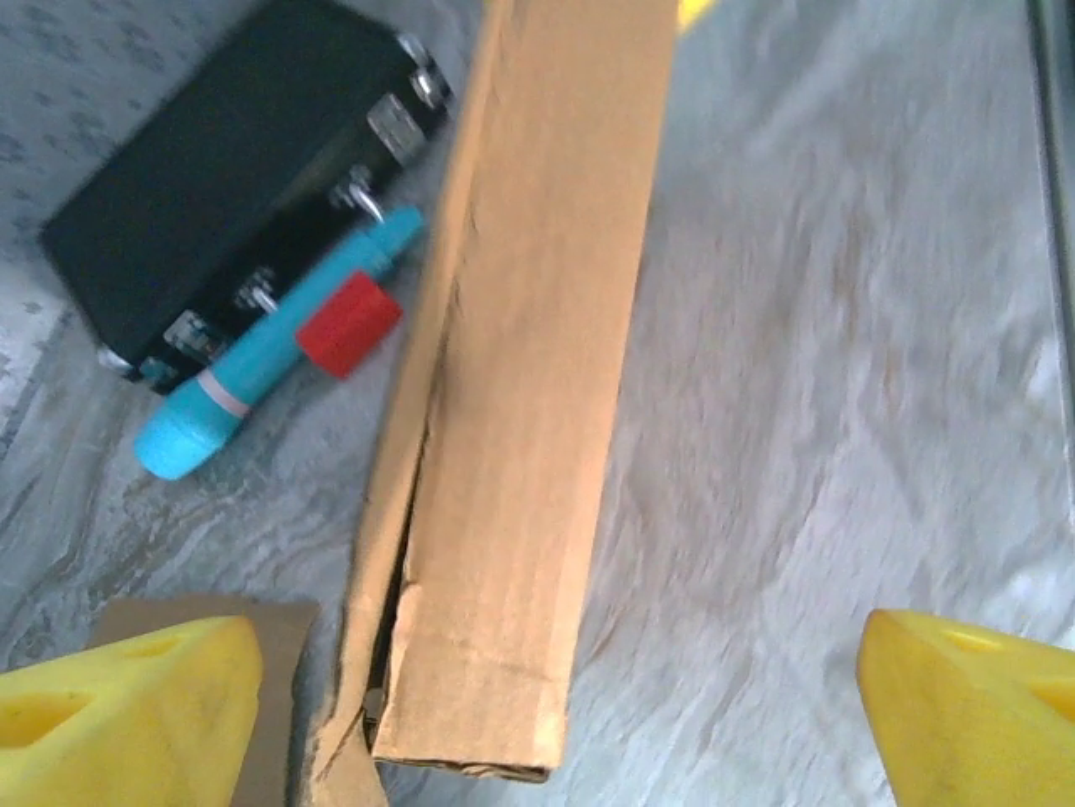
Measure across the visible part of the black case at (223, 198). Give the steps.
True size ≈ 28.1 cm
Edges: (94, 332), (388, 30)
Size in pixels = √((388 − 94)² + (332 − 30)²) = 421 px
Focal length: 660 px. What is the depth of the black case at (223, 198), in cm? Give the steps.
Depth = focal length × true size / size in pixels = 660 × 28.1 / 421 = 44.1 cm
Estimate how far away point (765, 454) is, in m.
0.304
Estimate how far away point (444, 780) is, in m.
0.300
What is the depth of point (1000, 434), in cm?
27.1
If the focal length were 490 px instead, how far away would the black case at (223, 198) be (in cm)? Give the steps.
Depth = focal length × true size / size in pixels = 490 × 28.1 / 421 = 32.7 cm
